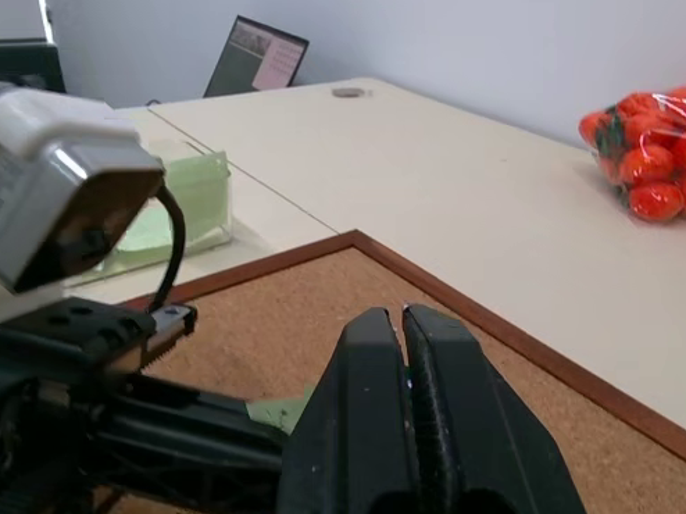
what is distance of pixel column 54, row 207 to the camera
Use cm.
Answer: About 11.9 cm.
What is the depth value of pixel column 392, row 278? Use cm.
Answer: Roughly 36.1 cm.
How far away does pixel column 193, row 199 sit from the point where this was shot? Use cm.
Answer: That's 37.7 cm.
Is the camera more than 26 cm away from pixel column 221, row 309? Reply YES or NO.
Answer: YES
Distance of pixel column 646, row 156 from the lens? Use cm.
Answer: Looks like 47.6 cm.
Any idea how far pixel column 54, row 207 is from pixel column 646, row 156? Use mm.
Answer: About 491 mm, straight-line.
